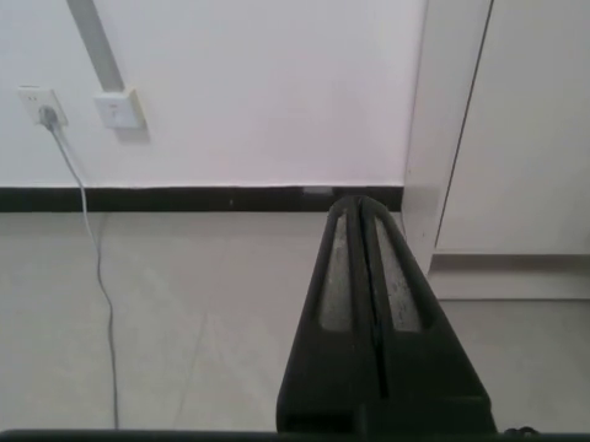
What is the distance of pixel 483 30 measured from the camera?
36.6 cm

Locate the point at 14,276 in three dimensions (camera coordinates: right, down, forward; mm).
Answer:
(-499, 100, 754)

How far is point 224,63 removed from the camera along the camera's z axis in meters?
0.65

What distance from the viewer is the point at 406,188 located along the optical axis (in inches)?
29.19

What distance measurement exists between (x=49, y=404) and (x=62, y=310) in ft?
0.52

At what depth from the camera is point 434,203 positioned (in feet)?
1.77

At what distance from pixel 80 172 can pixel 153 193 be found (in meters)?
0.14

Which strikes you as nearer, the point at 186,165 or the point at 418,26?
the point at 418,26

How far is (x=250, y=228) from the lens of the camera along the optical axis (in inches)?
31.17

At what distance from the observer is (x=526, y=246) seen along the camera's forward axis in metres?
0.55

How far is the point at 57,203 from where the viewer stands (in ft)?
2.73

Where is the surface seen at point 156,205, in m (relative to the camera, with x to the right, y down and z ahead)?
(-0.271, -0.030, 0.818)

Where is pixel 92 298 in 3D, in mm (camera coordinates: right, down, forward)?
(-341, 133, 707)

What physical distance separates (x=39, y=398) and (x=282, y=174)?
1.676ft

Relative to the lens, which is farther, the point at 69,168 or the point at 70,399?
the point at 69,168

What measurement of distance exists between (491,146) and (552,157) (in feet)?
0.27

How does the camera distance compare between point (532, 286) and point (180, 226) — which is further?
point (180, 226)

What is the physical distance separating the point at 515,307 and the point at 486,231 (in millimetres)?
195

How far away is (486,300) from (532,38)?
42.7 centimetres

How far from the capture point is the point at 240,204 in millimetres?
806

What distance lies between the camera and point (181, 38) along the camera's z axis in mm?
627
